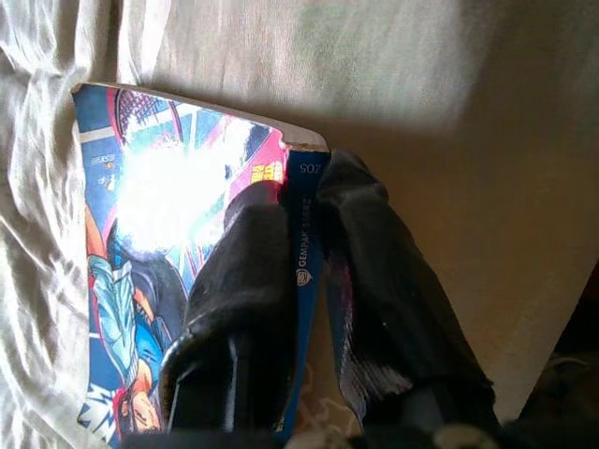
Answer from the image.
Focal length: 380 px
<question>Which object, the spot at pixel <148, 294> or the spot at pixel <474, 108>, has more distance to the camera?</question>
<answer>the spot at pixel <148, 294></answer>
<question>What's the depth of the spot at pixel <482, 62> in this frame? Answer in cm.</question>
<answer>8.9 cm</answer>
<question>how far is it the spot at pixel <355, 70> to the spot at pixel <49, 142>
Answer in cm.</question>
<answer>20.1 cm</answer>
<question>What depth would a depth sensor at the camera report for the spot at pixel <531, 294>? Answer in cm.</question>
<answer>10.6 cm</answer>
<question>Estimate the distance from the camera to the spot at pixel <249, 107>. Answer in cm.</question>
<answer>12.6 cm</answer>
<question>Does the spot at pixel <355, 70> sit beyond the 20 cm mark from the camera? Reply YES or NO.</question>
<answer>NO</answer>
